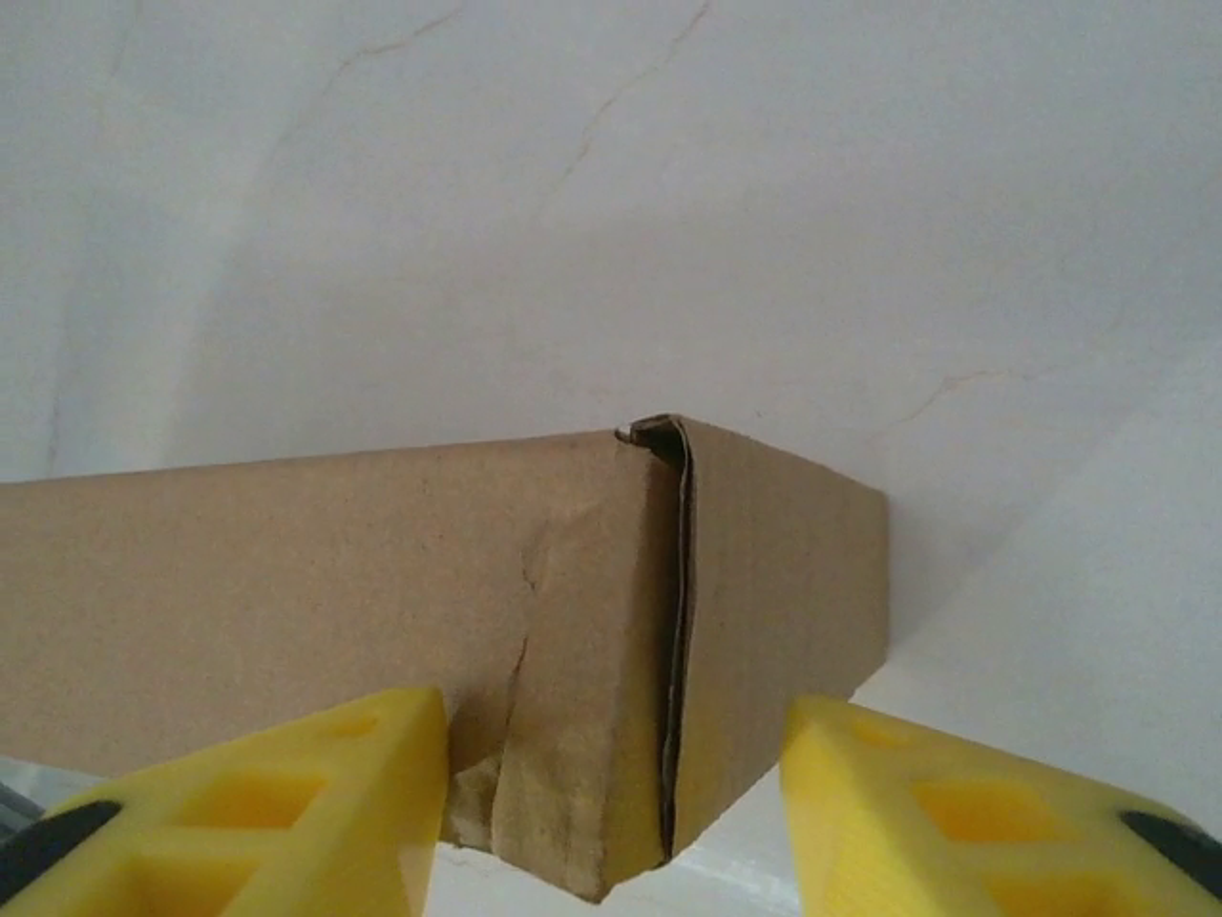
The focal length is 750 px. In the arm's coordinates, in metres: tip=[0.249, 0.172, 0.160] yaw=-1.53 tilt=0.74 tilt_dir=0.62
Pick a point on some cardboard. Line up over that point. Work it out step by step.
Cardboard: at (617, 602)
Going straight down, the gripper lands at: (618, 726)
Gap right in the picture ≈ 0.006 m
Gap up in the picture ≈ 0.017 m
Picture right, in the arm's axes = (cos(yaw), sin(yaw)) = (cos(-1.53), sin(-1.53)) = (0.041, -0.999)
Picture up, in the arm's axes = (-sin(yaw), cos(yaw)) = (0.999, 0.041)
Move = gap right × picture right + gap up × picture up = 0.006 × (0.041, -0.999) + 0.017 × (0.999, 0.041) = (0.017, -0.005) m
Goal = tip + move = (0.249, 0.172) + (0.017, -0.005) = (0.266, 0.167) m
Distance to move = √(0.017² + (-0.005)²) = 0.018 m
Already lined up (within 0.02 m)? 0.018 < 0.02, so yes
